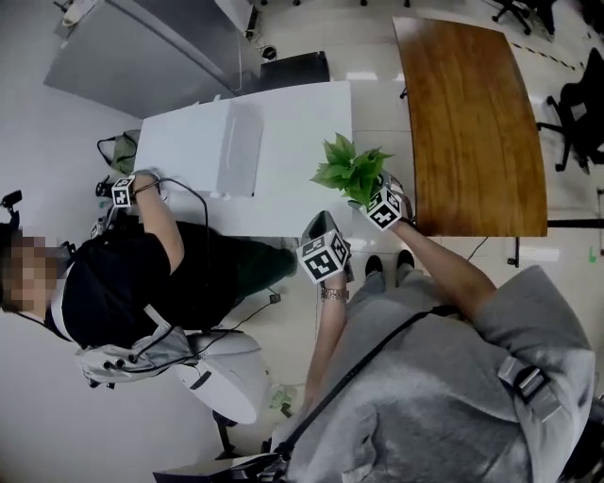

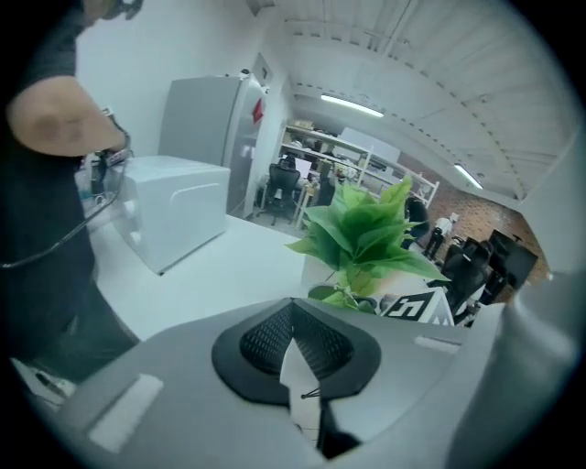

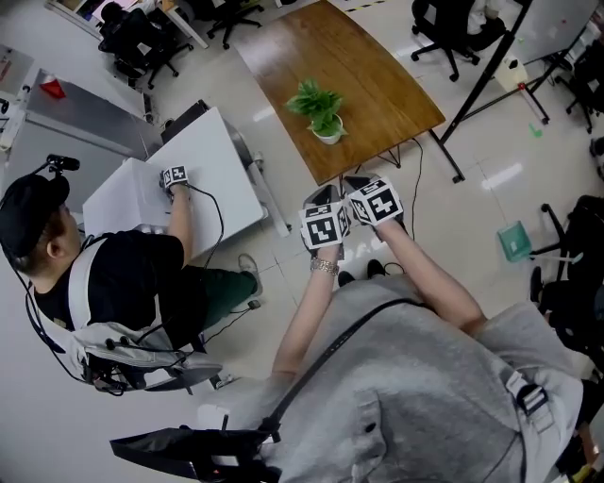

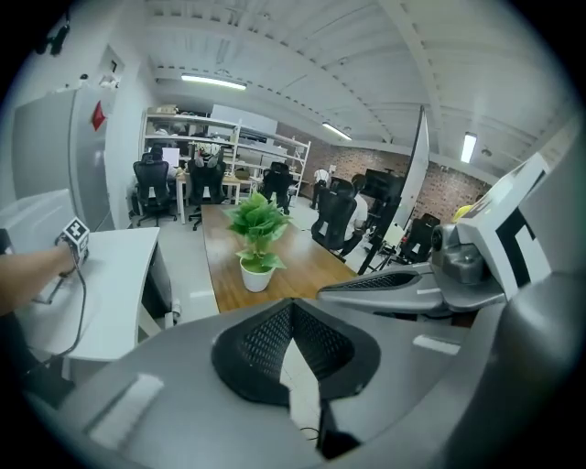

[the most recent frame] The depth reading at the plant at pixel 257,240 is 0.365 m.
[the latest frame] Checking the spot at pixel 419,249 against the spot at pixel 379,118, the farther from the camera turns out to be the spot at pixel 379,118.
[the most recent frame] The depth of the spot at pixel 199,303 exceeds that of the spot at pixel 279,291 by 0.541 m.
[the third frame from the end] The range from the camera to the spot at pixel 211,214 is 0.422 m.
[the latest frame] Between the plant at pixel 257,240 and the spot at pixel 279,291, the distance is 0.204 m.
